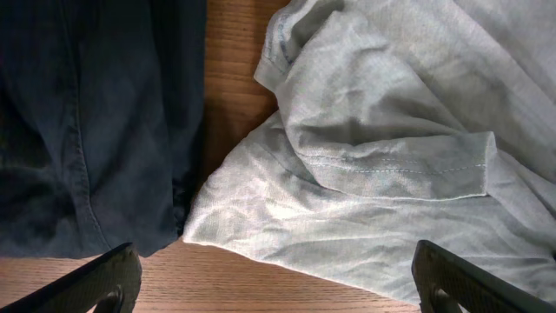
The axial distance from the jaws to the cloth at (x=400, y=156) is 7.3 centimetres.
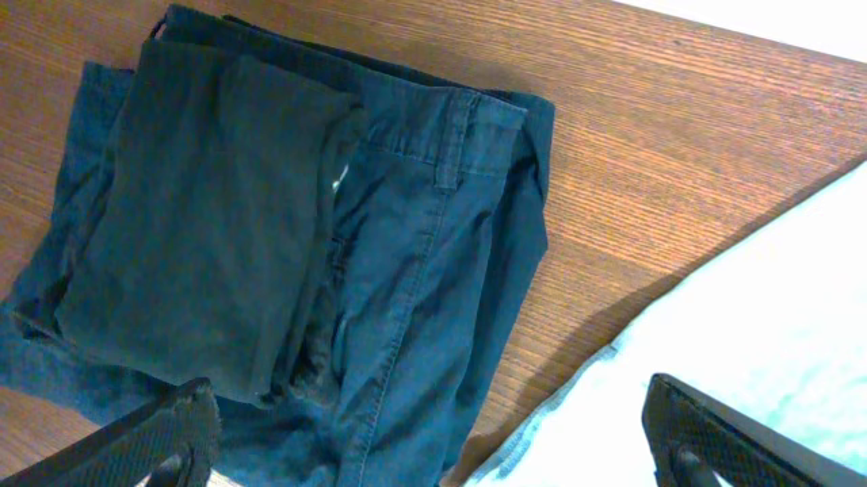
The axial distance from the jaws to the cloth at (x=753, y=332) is 12.2 centimetres.
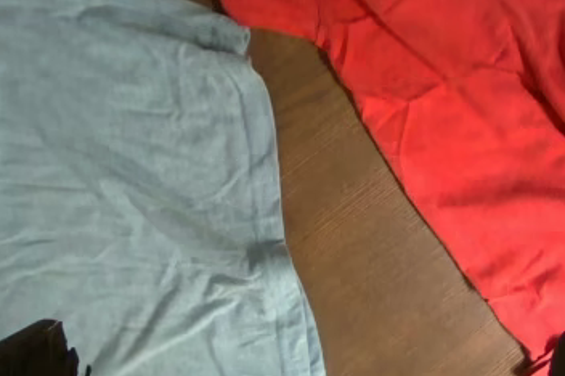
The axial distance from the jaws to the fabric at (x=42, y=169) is 26.1 centimetres.
